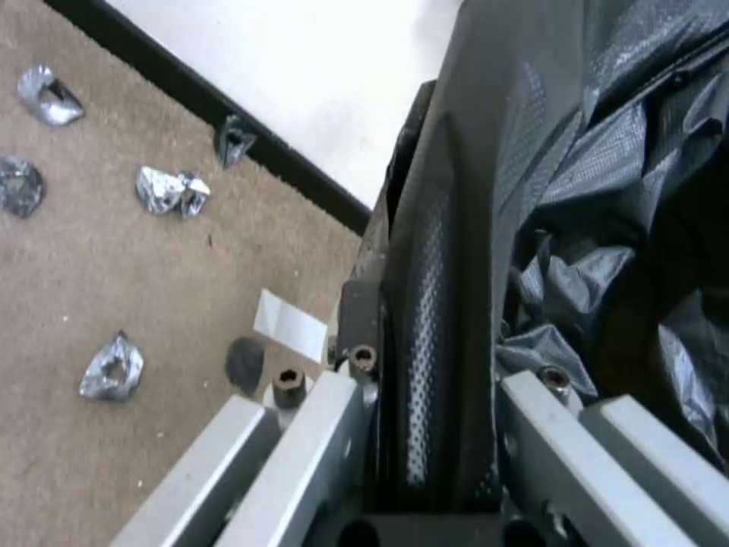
Of the pair point column 277, row 39 and point column 265, row 251, the one farther out is point column 265, row 251.
The distance from the camera to point column 389, row 80 is fifty centimetres.
Comparing how far point column 52, row 295 and point column 306, row 115 are from the camera, the farther is point column 306, row 115.
